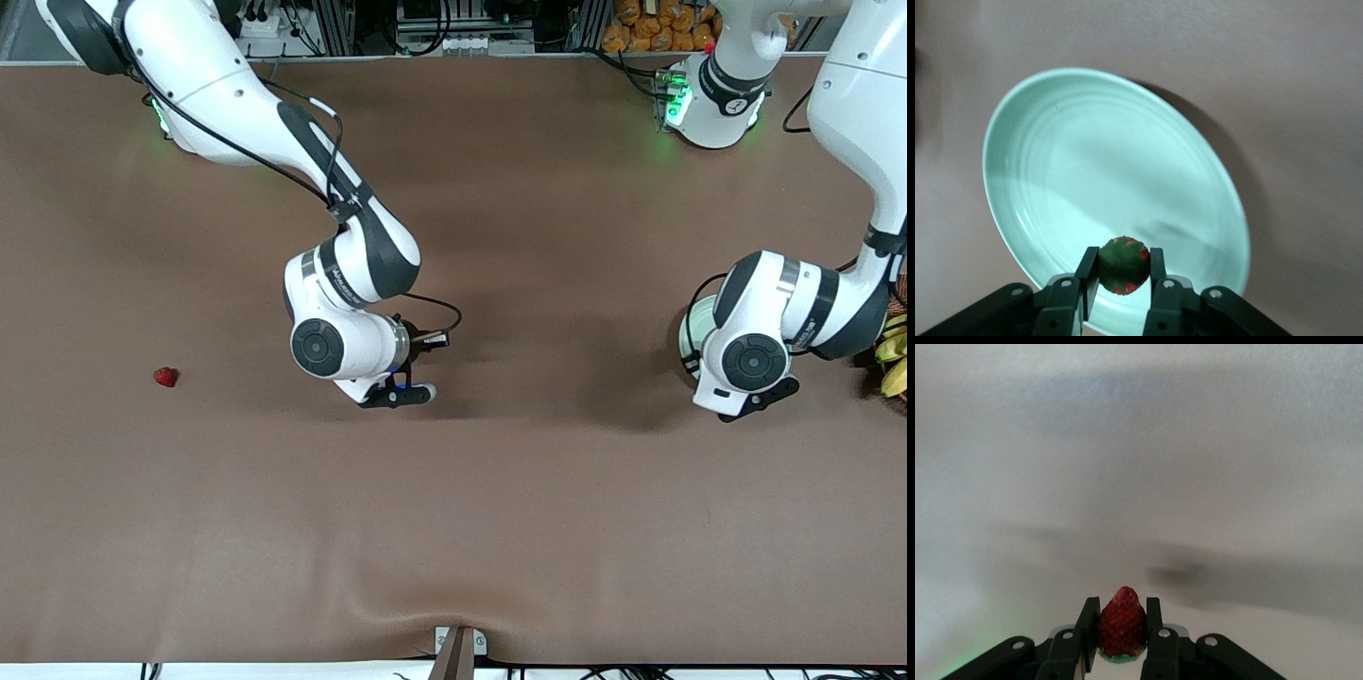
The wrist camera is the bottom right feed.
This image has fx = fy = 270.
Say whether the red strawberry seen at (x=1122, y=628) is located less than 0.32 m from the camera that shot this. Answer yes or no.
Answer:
yes
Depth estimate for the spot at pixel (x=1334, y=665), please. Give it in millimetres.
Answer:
about 172 mm
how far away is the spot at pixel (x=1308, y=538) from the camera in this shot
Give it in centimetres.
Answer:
about 14.3 cm
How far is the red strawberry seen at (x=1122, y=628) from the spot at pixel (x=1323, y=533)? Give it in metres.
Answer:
about 0.115 m
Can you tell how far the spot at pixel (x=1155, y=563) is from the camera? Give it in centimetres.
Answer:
about 18.2 cm
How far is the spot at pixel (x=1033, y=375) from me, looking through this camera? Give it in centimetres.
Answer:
about 15.2 cm
